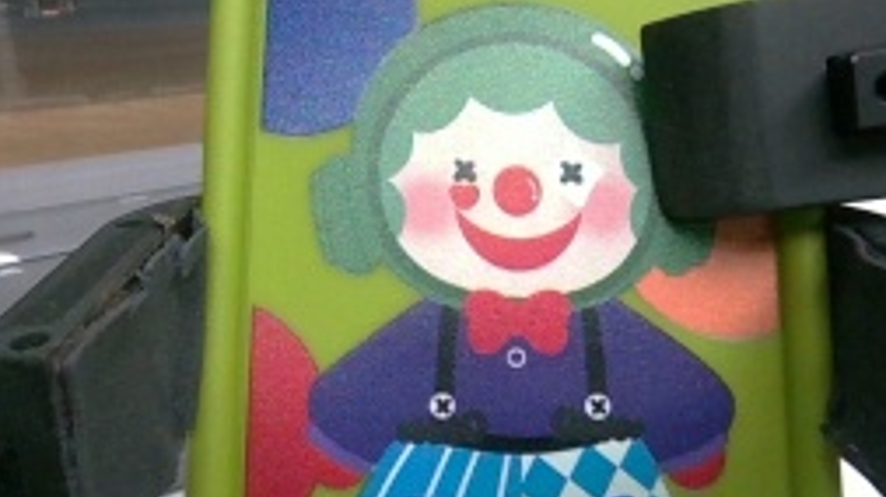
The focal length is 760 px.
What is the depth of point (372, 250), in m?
0.084
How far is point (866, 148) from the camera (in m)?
0.082
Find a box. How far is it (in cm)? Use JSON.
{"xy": [22, 89], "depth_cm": 31.3}
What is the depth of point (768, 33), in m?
0.081
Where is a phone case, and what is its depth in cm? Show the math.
Pixel: (513, 456)
Edge pixels: (208, 220), (814, 220)
Apparent size = 814 - 208 = 606 px
Physical size ≈ 6.6 cm
Depth = focal length * physical size / apparent size = 760 * 6.6 / 606 = 8.3 cm
